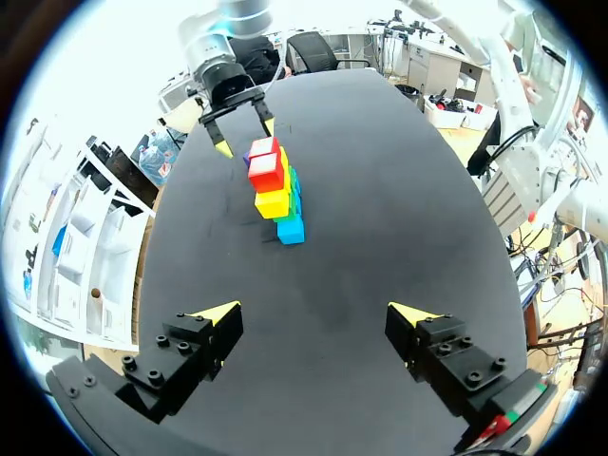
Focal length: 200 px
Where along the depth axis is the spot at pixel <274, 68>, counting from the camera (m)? ~1.329 m
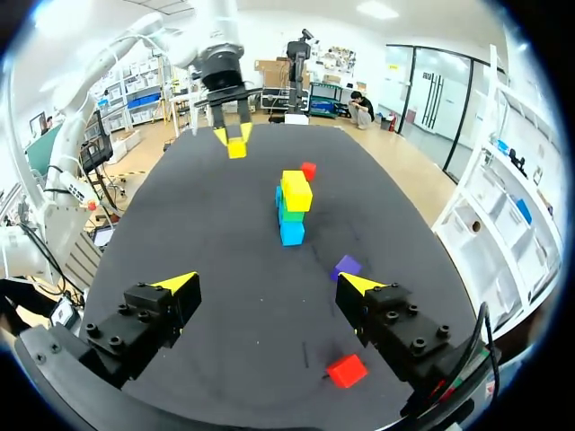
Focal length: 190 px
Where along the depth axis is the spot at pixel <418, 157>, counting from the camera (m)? ~2.690 m
